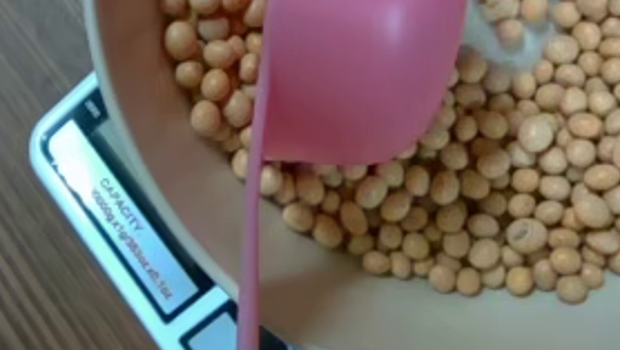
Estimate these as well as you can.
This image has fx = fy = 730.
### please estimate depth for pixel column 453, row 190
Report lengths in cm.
18.8 cm.

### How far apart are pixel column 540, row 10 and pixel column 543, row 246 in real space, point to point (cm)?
6.1 cm.

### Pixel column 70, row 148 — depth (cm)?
21.2 cm.

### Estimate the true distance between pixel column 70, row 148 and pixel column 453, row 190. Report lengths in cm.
11.2 cm.

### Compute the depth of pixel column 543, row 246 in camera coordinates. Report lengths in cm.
18.5 cm.

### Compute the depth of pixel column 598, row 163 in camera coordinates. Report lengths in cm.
18.5 cm.

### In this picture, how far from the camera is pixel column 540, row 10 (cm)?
19.2 cm.

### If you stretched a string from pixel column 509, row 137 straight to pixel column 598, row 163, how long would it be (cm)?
2.2 cm.

